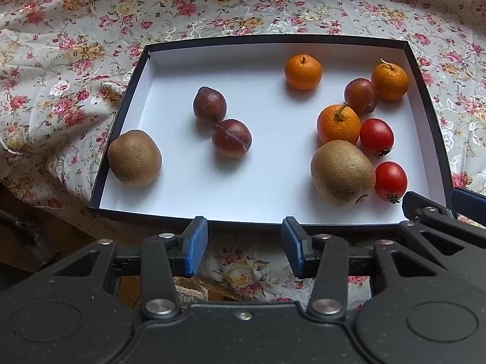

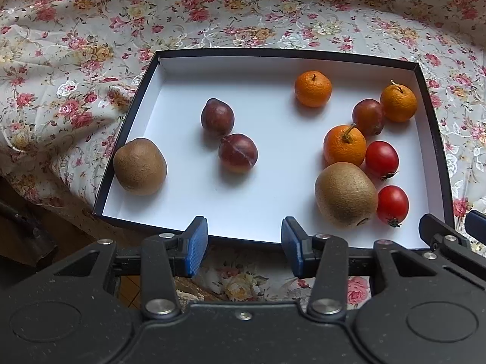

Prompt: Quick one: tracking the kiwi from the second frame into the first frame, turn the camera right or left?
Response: Right

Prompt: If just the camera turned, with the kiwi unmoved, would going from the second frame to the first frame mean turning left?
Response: Yes

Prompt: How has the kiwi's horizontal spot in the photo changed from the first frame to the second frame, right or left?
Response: Left

